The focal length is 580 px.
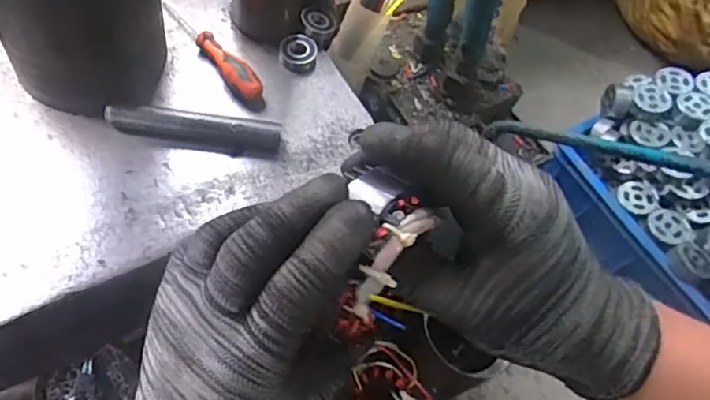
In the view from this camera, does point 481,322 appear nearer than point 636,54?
Yes

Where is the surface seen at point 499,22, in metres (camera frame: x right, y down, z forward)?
(0.259, -0.324, 1.093)

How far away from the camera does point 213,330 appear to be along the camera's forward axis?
0.247 m

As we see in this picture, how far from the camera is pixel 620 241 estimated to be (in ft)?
3.014

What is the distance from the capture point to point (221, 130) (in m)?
0.456

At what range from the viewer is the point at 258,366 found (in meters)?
0.243

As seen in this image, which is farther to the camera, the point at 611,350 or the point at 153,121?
the point at 153,121

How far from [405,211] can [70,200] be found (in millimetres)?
283

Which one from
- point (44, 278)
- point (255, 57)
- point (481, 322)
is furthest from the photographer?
point (255, 57)

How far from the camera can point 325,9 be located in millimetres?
544

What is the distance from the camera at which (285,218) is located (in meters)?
0.249

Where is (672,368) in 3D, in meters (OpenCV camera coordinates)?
(0.145, 0.077, 0.300)

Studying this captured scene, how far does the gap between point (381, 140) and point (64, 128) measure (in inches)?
12.18

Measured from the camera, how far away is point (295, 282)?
23.9 centimetres

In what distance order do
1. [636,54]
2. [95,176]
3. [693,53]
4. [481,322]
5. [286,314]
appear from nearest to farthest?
[286,314]
[481,322]
[95,176]
[693,53]
[636,54]

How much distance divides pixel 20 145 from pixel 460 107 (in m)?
0.442

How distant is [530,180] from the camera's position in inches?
10.95

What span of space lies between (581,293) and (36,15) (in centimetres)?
36.4

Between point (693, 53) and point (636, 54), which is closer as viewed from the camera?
point (693, 53)

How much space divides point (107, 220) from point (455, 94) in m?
0.395

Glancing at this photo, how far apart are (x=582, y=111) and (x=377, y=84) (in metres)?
0.679

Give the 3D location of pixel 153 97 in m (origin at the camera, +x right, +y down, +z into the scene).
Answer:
(-0.173, -0.088, 0.478)

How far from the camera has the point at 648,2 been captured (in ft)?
4.023
